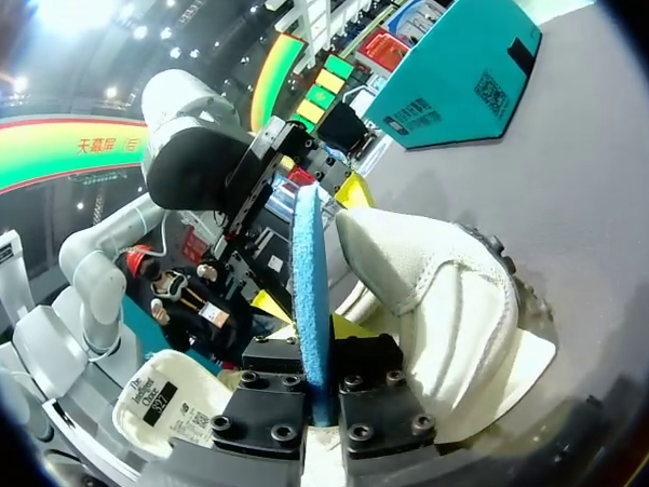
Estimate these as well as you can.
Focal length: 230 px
Operator: What is the Euclidean distance between the spot at column 188, row 192 and the spot at column 426, row 163 (m)? No need to be exact.
Robot: approximately 0.4 m
Operator: Estimate depth: the spot at column 243, row 43. [m] No need to be exact.
Robot: approximately 4.5 m
Operator: Please identify which of the spot at column 231, row 78 and the spot at column 229, row 303 is nearest the camera.
Robot: the spot at column 229, row 303
